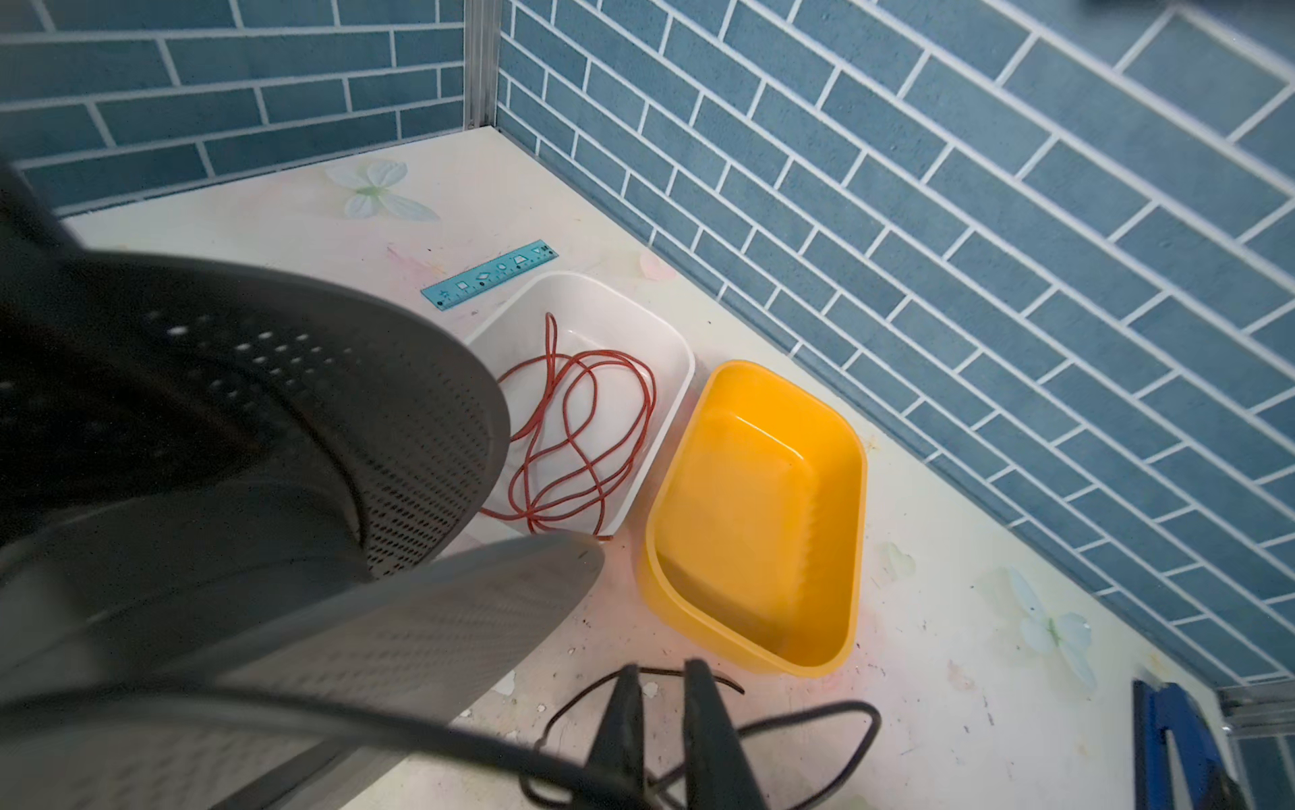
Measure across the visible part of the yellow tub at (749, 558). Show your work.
Real size ≈ 16.9 cm
Edge pixels: (664, 478), (860, 564)
Size in pixels = √((860 - 664)² + (564 - 478)²) = 214 px
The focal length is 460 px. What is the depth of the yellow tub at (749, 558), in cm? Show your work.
Distance = focal length · real size / size in pixels = 460 · 16.9 / 214 = 36.3 cm
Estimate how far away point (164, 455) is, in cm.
8.9
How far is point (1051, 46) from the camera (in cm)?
35.7
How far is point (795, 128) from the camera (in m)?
0.481
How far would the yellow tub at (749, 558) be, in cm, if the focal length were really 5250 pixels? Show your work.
Distance = focal length · real size / size in pixels = 5250 · 16.9 / 214 = 414.6 cm
